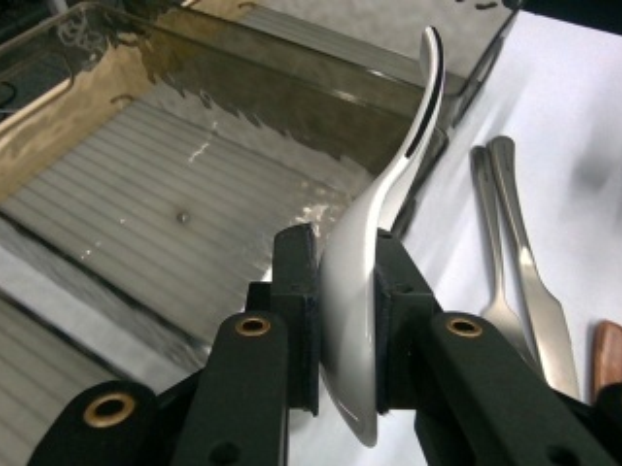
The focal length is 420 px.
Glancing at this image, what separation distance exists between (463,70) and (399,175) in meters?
0.301

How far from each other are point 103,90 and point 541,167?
1.096ft

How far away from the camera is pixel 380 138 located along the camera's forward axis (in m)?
0.246

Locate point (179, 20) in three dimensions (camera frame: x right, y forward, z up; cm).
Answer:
(-8.8, 28.0, 14.3)

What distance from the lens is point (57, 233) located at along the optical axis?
0.846 ft

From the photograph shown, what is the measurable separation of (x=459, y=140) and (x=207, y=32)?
7.83 inches

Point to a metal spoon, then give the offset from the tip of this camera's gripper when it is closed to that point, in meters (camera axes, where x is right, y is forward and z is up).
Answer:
(350, 284), offset (0.003, -0.025, -0.003)

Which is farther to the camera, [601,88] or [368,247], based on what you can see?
[601,88]

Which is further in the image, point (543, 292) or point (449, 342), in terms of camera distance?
point (543, 292)

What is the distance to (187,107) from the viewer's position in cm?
31.5

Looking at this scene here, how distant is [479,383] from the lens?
58 mm

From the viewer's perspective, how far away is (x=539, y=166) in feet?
1.030

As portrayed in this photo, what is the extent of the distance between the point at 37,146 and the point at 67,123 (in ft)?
0.091

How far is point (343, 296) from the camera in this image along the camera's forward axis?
0.088 meters

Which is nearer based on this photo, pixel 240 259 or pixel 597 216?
pixel 240 259

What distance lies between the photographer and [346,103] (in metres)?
0.235

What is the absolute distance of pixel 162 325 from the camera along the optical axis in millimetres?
152

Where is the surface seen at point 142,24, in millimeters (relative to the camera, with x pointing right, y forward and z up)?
(-114, 281, 142)
